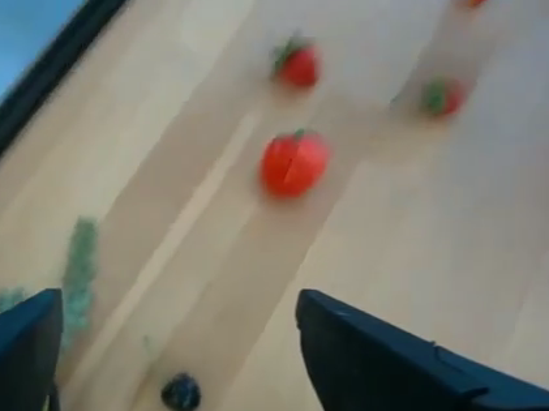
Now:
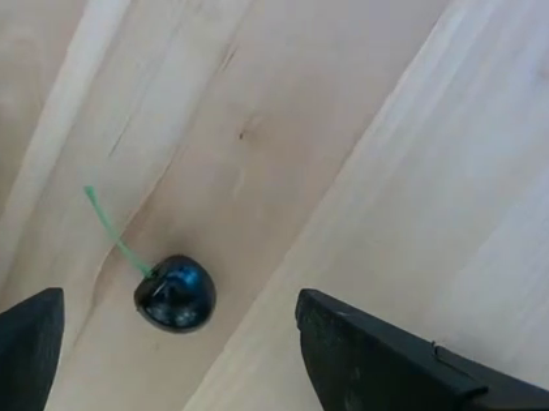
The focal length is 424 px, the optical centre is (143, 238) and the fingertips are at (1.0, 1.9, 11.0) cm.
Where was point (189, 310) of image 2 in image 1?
[190, 397]
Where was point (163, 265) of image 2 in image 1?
[177, 376]
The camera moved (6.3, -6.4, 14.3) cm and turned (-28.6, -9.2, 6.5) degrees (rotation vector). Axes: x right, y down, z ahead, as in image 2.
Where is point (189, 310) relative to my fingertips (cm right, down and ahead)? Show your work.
Match in image 1: (190, 397)
Lens distortion: small
Without the rotation = (190, 397) rotated by (28.6, 9.2, -6.5) degrees = (263, 169)
Disparity in y = 169 - 310 = -141 px
Pixels from centre = 169 - 238 = -69 px
Depth = (focal length × move down - pixels from centre × move ahead) / disparity = (424 × (-6.4) - (-69) × 14.3) / (-141) = (-2713.6 - (-986.7)) / (-141) = -1726.9 / (-141) = 12.2 cm
Right of the camera = (x - centre x) × depth / focal length = (189 - 143) × 12.2 / 424 = 1.3 cm
Down from the camera = (y - centre y) × depth / focal length = (310 - 238) × 12.2 / 424 = 2.1 cm
From the fingertips = (right, down, depth) - fingertips = (1.3, 2.1, 12.2) - (1.0, 1.9, 11.0) = (0.3, 0.2, 1.2) cm
Between the fingers? maybe
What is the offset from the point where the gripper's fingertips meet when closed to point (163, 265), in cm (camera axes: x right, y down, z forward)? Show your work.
Match in image 1: (177, 376)
Lens distortion: small
Without the rotation = (177, 376) rotated by (28.6, 9.2, -6.5) degrees = (249, 151)
Disparity in y = 151 - 265 = -114 px
Pixels from centre = 151 - 238 = -87 px
Depth = (focal length × move down - pixels from centre × move ahead) / disparity = (424 × (-6.4) - (-87) × 14.3) / (-114) = (-2713.6 - (-1244.1)) / (-114) = -1469.5 / (-114) = 12.9 cm
Right of the camera = (x - centre x) × depth / focal length = (163 - 143) × 12.9 / 424 = 0.6 cm
Down from the camera = (y - centre y) × depth / focal length = (265 - 238) × 12.9 / 424 = 0.8 cm
From the fingertips = (right, down, depth) - fingertips = (0.6, 0.8, 12.9) - (1.0, 1.9, 11.0) = (-0.4, -1.1, 1.9) cm
Between the fingers? no
